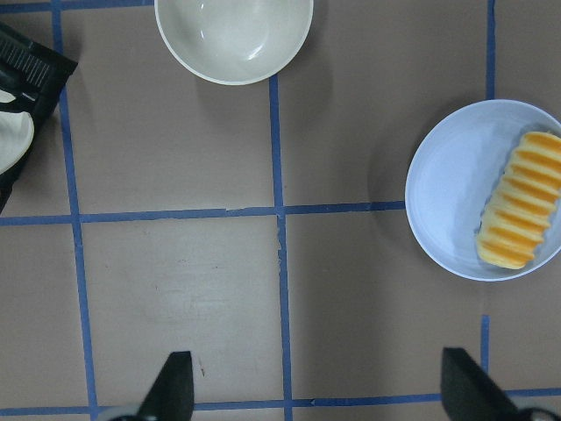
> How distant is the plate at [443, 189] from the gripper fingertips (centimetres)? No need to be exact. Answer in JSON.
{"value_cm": 36}
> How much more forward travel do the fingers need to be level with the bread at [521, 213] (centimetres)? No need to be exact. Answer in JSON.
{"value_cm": 28}
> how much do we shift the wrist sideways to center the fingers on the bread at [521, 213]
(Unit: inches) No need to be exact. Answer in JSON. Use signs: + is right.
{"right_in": 9}
